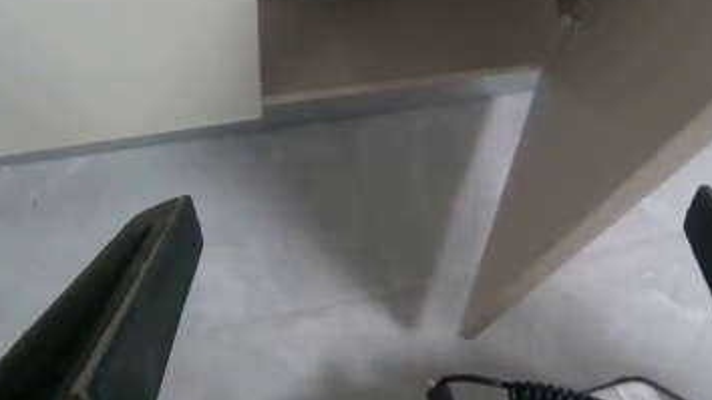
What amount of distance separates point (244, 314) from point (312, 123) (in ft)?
0.934

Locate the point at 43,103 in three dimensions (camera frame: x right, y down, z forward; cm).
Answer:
(-30.8, -9.5, 68.3)

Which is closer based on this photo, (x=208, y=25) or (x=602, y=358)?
(x=208, y=25)

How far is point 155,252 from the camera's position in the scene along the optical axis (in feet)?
0.500

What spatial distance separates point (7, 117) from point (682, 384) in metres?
0.873

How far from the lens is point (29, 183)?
849mm

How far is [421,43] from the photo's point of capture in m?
0.857

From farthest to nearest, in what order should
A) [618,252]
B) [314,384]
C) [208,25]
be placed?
[618,252], [314,384], [208,25]

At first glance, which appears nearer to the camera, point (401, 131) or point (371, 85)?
point (371, 85)

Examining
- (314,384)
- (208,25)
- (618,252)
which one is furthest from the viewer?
(618,252)

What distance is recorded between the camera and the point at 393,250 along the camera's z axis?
2.909 ft

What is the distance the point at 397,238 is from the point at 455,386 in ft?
0.969

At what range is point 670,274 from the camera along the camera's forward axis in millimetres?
925

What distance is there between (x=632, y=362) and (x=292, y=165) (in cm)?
53.2

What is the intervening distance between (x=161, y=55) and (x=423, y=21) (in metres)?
0.358

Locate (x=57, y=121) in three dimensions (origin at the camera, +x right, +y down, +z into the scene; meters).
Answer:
(-0.308, -0.080, 0.714)

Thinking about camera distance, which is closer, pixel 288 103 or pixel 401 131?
pixel 288 103

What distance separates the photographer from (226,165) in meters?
0.895

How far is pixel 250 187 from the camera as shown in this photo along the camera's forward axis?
0.890 meters

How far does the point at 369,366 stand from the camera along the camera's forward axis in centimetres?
80.6

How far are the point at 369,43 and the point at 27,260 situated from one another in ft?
1.620

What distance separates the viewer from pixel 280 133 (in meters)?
0.922

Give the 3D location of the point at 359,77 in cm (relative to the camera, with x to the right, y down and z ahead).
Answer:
(0.7, -14.7, 80.9)
